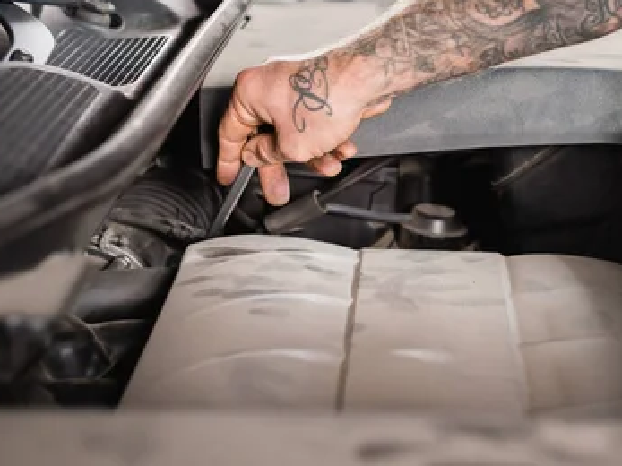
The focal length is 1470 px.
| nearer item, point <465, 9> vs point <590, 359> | Point <590, 359> |
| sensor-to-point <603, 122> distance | 1.29 m |
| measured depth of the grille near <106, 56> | 1.20 m |
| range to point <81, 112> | 1.05 m |
